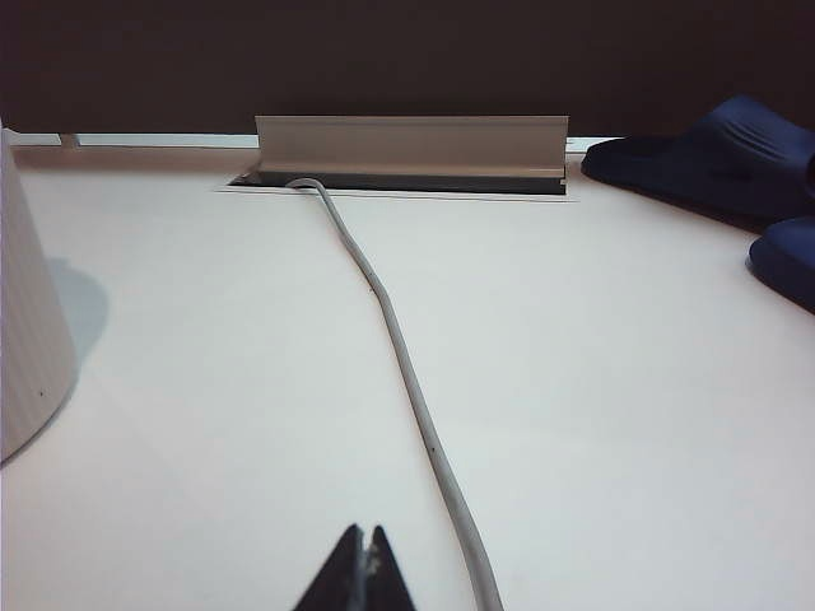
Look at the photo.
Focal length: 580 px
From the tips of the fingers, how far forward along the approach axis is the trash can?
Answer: 17.9 cm
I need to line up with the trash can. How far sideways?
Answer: 19.6 cm to the left
